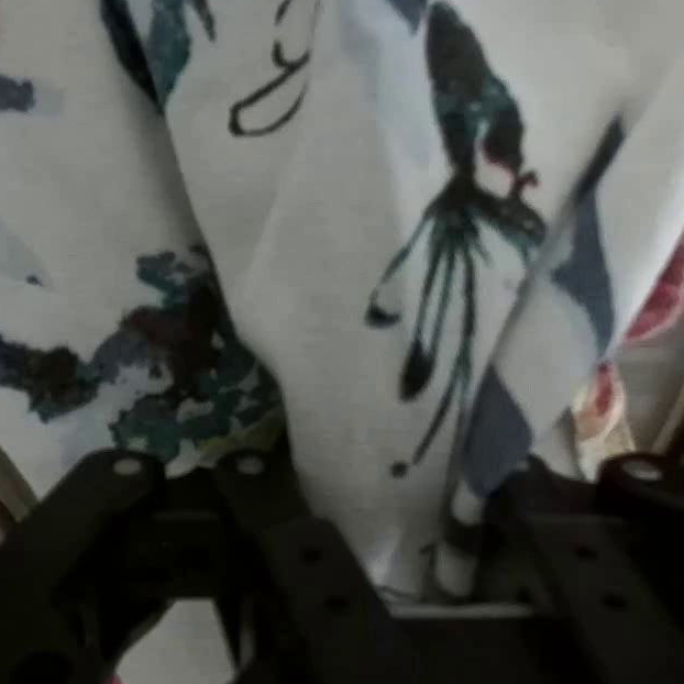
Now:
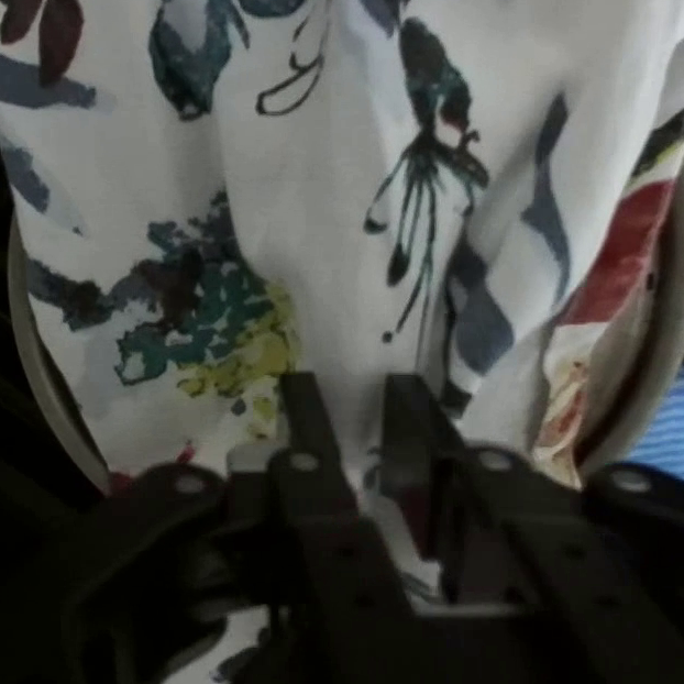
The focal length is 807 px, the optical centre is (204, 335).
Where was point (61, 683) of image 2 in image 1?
on the gripper
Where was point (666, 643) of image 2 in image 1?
on the gripper
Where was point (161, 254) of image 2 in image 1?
moved
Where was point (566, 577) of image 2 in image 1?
on the gripper
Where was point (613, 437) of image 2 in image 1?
out of view
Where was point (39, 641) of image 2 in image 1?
on the gripper
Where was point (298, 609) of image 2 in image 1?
on the gripper
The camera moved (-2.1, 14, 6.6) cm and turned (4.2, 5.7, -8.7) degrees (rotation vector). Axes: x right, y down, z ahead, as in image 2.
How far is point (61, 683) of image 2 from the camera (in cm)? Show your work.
Match in image 1: it moves with the camera, so can't triangulate
Estimated depth ≈ 8.5 cm
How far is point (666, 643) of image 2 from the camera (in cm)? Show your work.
Match in image 1: it moves with the camera, so can't triangulate
Estimated depth ≈ 8.0 cm
